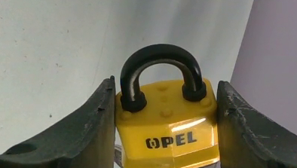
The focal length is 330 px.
Please tell me whether pixel [81, 104] or the padlock at [167, 134] is farther from the camera.
pixel [81, 104]
Tell me if pixel [17, 71] is farther away than pixel [242, 66].
no
Is pixel [105, 68] less than 80 centimeters away from where the picture was taken?
yes
Of pixel [260, 41] and pixel [95, 24], is the latter farther from the camera?
no
how about pixel [96, 81], is it farther than 23 centimeters from the camera
yes
